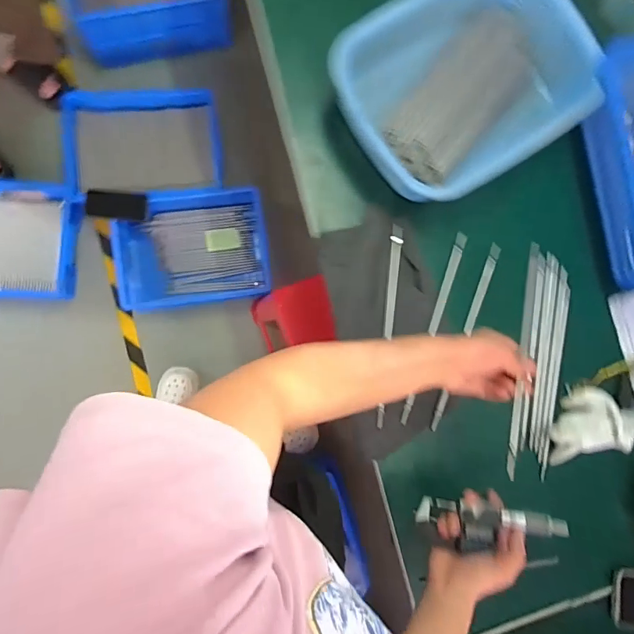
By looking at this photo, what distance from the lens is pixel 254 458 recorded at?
22.7 centimetres

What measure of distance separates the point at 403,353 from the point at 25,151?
142.5cm

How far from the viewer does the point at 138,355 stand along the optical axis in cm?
126.5

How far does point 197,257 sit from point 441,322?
87.7 centimetres

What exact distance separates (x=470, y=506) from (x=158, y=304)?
0.998m

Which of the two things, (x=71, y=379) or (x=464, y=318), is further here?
(x=71, y=379)

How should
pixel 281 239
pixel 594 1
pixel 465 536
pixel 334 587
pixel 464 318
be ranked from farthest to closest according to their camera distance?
pixel 281 239 > pixel 594 1 > pixel 464 318 > pixel 465 536 > pixel 334 587

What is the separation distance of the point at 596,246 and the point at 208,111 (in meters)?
1.012

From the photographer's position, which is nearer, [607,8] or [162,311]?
[607,8]

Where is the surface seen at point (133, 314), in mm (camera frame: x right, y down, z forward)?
(-523, -8, 1262)

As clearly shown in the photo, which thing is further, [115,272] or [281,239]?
[281,239]

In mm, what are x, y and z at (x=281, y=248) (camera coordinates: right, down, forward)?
(-113, -218, 1416)

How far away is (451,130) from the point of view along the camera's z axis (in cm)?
62.5

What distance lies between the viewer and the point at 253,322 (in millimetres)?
1252

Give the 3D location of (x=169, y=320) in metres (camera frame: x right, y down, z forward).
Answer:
(-0.416, 0.010, 1.247)

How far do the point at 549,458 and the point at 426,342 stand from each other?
0.350 meters

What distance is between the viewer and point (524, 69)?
1.987 ft

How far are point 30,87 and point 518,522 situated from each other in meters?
1.563

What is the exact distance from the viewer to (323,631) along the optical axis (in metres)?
0.215

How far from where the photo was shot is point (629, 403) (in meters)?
0.632

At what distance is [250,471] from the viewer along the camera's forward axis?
0.716 feet

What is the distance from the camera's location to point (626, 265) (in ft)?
2.096

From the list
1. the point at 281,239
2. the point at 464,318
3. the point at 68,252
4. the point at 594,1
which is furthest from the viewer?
the point at 281,239
